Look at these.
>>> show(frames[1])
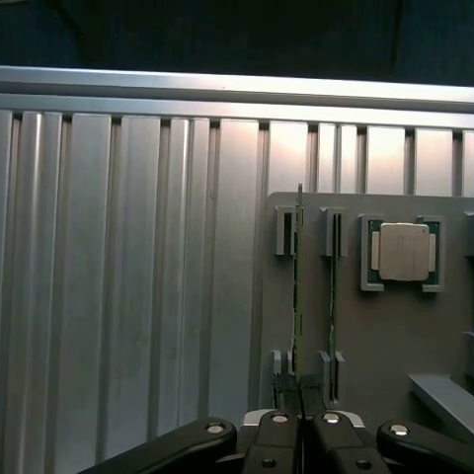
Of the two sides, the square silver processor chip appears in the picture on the right.
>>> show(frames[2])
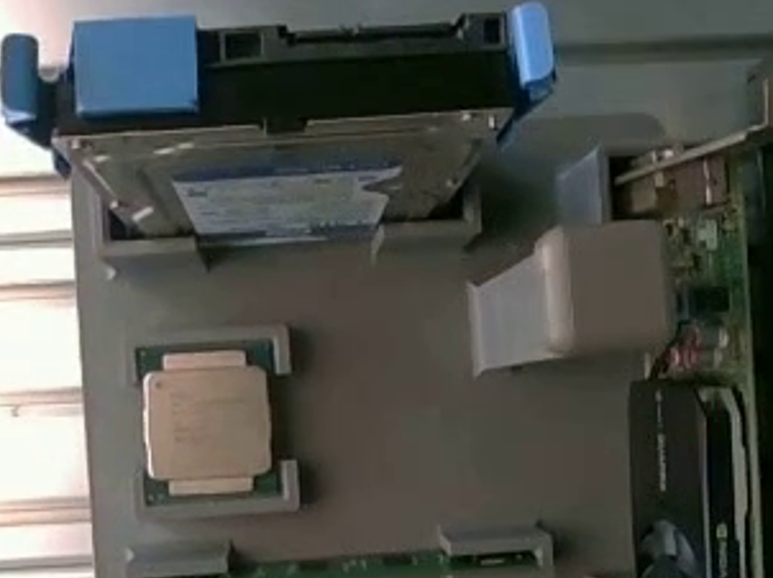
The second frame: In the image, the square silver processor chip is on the left.
